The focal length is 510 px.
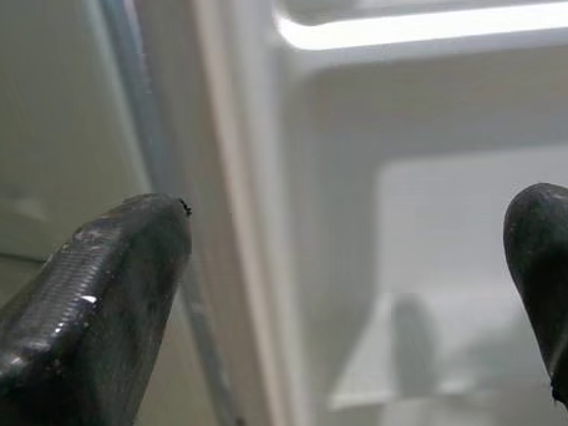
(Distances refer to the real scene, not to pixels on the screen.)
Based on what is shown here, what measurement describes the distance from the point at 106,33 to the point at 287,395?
0.20 meters

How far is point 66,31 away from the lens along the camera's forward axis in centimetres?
25.1

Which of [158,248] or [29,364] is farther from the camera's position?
[158,248]

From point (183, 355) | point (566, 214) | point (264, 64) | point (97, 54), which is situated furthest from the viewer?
point (183, 355)

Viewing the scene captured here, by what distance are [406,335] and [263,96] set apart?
20.1cm

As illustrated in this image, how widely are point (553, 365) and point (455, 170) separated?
203mm

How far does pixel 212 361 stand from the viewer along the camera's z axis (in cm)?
40.0

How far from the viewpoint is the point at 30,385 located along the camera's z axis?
0.06 metres

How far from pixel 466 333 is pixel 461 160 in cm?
11.7

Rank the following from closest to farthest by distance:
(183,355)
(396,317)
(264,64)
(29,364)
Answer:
(29,364) < (264,64) < (396,317) < (183,355)

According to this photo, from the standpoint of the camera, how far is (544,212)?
8.4 cm

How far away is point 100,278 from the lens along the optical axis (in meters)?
0.07

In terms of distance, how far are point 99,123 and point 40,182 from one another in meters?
0.08

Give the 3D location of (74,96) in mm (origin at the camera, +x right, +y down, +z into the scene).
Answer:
(-113, -63, 275)

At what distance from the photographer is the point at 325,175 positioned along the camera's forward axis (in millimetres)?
269

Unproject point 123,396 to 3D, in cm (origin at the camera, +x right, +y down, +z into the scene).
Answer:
(-2.3, 2.7, 7.6)

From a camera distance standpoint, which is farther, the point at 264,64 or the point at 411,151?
the point at 411,151

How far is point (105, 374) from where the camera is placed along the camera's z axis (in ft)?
0.23

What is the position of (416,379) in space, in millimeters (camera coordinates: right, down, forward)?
(79, 99, 298)

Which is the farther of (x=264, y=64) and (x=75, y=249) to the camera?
(x=264, y=64)

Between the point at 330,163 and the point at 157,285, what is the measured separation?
188 mm

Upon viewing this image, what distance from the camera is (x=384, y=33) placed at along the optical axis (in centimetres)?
16.5

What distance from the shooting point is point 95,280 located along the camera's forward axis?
6.8cm
